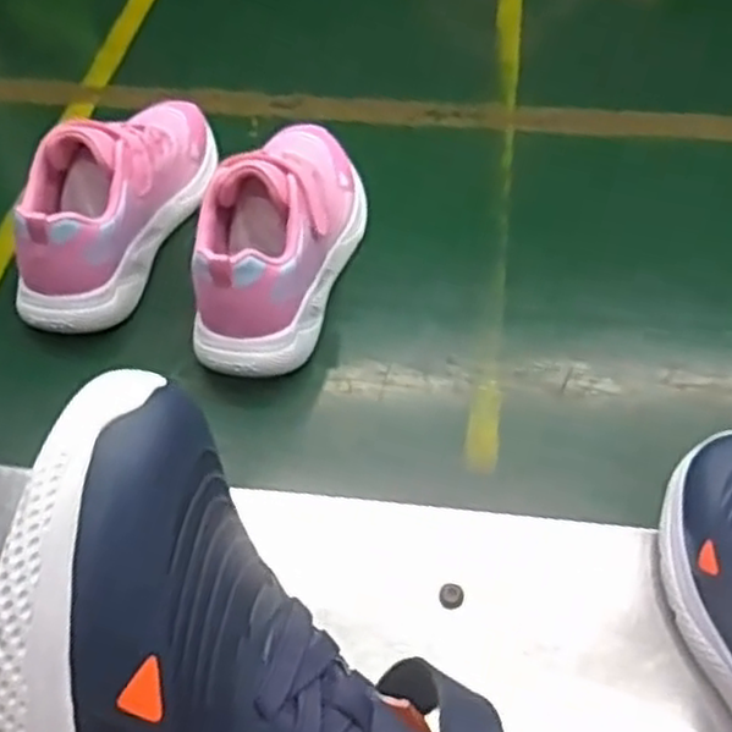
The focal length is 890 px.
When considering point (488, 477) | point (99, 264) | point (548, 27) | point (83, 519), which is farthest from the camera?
point (548, 27)

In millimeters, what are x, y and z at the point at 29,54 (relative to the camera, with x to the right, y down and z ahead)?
(-414, -384, 1103)

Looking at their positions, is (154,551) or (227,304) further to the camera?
(227,304)

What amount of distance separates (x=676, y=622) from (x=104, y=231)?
39.0cm

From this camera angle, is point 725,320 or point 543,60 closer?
point 725,320

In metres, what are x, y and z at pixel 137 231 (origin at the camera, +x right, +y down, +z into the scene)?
(-0.149, -0.088, 0.582)

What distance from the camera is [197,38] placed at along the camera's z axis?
113.3cm

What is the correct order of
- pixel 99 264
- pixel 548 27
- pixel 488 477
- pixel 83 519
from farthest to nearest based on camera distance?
1. pixel 548 27
2. pixel 99 264
3. pixel 488 477
4. pixel 83 519

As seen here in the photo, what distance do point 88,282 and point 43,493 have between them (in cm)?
36.7

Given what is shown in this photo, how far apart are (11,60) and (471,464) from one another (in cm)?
90.0

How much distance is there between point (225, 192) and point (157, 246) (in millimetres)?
95

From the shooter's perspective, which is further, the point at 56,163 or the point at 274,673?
the point at 56,163

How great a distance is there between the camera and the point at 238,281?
1.642ft

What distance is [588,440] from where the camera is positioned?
51.2 centimetres

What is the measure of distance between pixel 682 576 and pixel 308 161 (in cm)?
34.4

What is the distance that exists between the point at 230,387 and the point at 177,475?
32.2 cm

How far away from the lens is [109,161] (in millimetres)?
555

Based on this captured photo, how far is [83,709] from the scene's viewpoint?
20.7cm

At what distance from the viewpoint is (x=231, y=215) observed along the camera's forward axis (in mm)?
560

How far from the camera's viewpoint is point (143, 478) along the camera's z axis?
0.223 m

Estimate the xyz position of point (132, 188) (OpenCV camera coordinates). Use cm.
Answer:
(-14.7, -11.1, 56.1)

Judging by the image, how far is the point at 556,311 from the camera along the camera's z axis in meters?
0.581

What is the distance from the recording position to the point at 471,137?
2.248 feet
